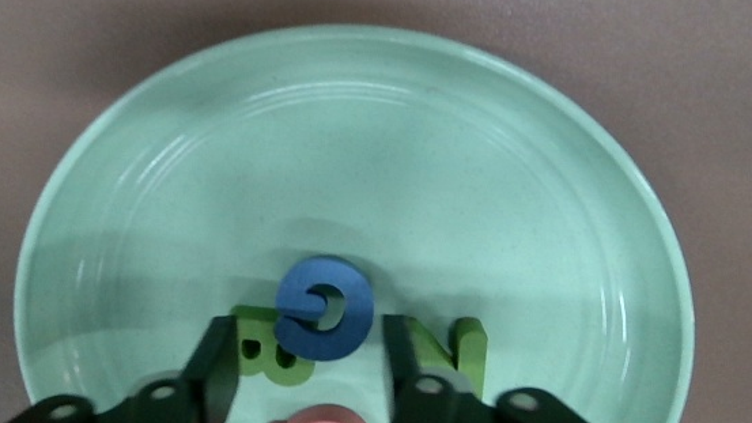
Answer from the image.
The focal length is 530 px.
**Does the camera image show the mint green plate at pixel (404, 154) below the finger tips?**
No.

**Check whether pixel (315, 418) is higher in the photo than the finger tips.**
No.

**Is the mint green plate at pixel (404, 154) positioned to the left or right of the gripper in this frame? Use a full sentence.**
With the gripper as reference, the mint green plate at pixel (404, 154) sits to the right.

